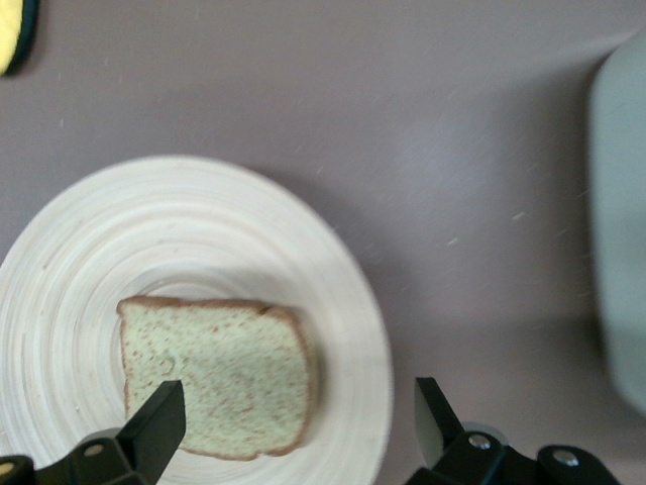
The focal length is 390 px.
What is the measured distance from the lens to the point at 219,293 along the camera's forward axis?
29.8 centimetres

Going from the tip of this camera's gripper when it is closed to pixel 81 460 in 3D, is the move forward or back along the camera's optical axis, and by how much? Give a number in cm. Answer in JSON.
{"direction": "back", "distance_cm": 6.4}

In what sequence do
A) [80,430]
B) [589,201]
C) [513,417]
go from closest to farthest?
[589,201] < [513,417] < [80,430]

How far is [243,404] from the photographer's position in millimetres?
278

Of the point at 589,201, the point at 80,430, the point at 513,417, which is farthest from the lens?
the point at 80,430

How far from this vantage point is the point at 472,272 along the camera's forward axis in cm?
27.7

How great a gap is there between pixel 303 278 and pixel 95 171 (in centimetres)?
20.0

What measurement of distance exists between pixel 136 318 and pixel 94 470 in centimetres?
20.7

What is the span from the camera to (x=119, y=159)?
315 mm

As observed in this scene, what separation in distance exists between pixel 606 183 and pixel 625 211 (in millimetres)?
26

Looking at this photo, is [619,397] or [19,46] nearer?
[619,397]

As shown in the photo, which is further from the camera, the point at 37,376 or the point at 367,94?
the point at 37,376

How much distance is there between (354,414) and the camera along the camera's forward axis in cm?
26.5

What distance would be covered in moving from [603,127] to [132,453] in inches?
11.18

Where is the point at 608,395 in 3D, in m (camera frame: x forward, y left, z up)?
(0.265, -0.194, -0.104)

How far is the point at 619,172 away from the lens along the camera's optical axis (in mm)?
218

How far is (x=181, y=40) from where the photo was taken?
0.30 m

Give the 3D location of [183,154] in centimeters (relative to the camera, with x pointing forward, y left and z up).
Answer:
(30.7, 11.2, 7.1)

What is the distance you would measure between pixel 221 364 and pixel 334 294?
9.8cm

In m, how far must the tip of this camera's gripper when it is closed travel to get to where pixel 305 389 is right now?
0.11

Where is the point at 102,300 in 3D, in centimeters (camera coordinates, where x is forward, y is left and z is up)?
(30.3, 17.4, -4.4)

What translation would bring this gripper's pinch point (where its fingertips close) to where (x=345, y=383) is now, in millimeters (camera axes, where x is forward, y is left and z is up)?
(103, -25, -35)

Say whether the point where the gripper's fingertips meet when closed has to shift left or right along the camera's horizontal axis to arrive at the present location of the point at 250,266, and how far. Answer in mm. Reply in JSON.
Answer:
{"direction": "left", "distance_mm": 43}

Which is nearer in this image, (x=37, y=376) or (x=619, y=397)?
(x=619, y=397)

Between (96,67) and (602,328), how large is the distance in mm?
425

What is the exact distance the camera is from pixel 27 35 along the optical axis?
0.32m

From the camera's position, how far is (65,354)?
1.013ft
